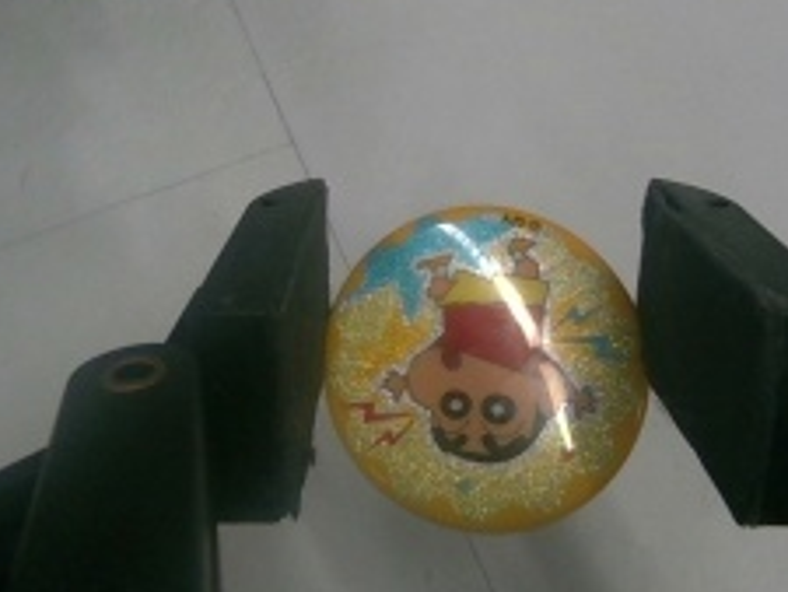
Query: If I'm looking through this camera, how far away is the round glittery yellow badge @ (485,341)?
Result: Roughly 8.3 cm
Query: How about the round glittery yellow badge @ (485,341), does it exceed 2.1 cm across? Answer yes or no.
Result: Yes
